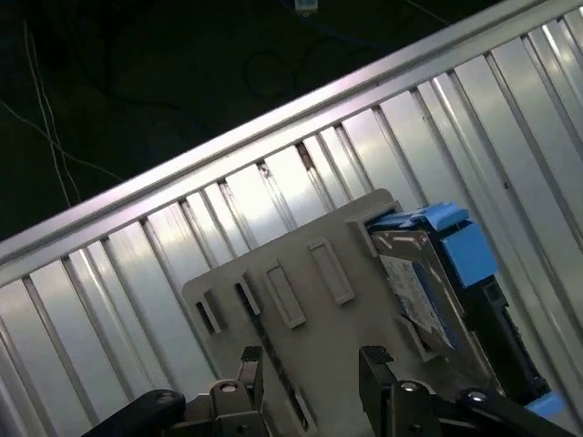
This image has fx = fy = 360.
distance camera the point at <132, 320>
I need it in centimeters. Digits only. 32.8
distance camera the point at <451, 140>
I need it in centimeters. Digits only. 33.8
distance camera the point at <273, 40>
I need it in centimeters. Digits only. 116.4
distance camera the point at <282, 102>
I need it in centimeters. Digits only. 116.8
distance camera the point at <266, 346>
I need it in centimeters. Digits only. 31.2
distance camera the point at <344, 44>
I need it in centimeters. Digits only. 117.3
